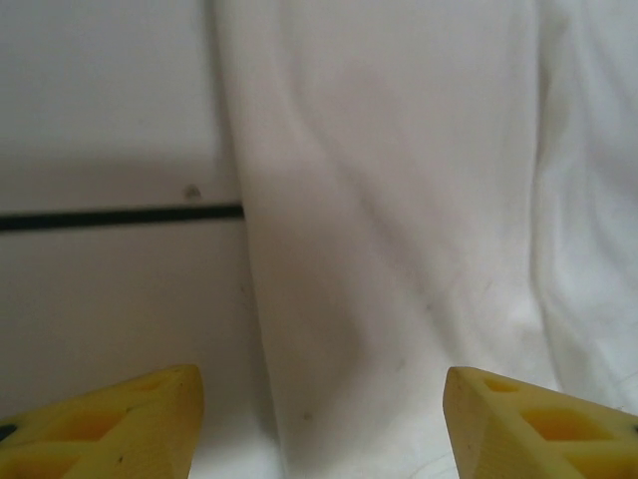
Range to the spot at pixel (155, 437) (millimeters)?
69mm
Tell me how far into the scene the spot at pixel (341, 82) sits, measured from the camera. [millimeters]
103mm
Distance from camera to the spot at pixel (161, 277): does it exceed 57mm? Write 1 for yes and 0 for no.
1
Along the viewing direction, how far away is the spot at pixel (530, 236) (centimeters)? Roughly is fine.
14cm
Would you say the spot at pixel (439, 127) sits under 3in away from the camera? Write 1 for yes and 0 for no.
0
